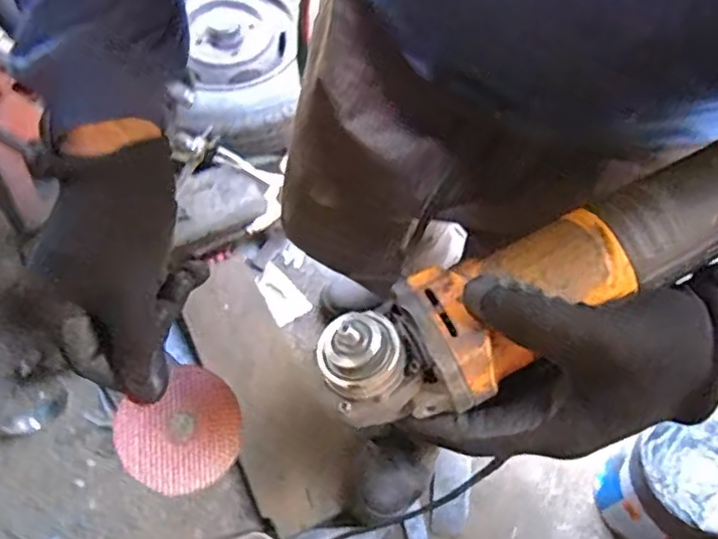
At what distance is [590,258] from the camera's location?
0.325 m

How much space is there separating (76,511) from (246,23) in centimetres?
102.4

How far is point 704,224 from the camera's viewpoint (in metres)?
0.328

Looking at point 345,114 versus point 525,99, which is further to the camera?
point 345,114

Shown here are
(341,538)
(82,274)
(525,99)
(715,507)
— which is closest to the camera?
(82,274)

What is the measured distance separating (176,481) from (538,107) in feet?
1.245

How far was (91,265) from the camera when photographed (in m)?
0.373

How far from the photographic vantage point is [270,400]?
115.3 cm

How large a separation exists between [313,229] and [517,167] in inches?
11.81

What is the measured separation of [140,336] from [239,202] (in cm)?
86.4

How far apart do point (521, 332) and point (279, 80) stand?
1107mm

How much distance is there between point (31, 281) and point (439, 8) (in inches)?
38.35

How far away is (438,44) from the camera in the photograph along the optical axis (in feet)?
1.827

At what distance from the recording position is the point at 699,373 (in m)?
0.309

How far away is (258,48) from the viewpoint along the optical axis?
1.464m

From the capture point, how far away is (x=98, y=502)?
105.8 centimetres

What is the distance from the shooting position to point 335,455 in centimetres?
109.3

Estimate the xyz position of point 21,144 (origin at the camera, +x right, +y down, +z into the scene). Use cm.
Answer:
(-62.2, -23.1, 120.8)

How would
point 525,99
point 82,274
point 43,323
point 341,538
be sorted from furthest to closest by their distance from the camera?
point 43,323 → point 341,538 → point 525,99 → point 82,274

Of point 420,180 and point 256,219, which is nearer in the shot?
point 420,180

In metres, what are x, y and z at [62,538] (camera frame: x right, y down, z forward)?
(-0.466, 0.423, 1.032)

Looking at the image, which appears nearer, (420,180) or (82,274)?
(82,274)

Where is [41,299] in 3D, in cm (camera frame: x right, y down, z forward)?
(-58.0, 5.4, 119.9)
